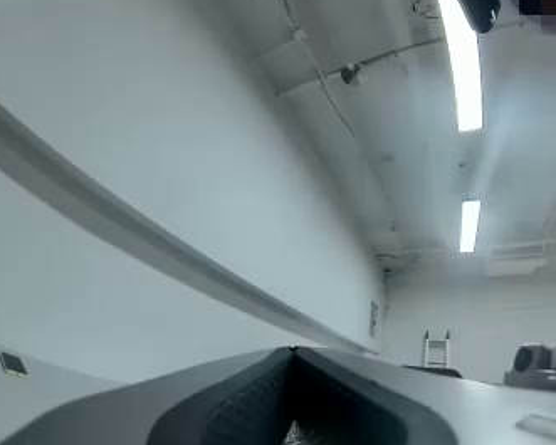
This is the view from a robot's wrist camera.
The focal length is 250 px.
<question>Quick one: depth of the spot at pixel (229, 81)?</question>
<answer>1.54 m</answer>
<question>Could you figure out which of the spot at pixel (254, 346) and the spot at pixel (121, 351) is farther away?</question>
<answer>the spot at pixel (254, 346)</answer>
<question>How far does the spot at pixel (398, 207) lie from the point of view of this shot?</question>
<answer>2.88 m</answer>
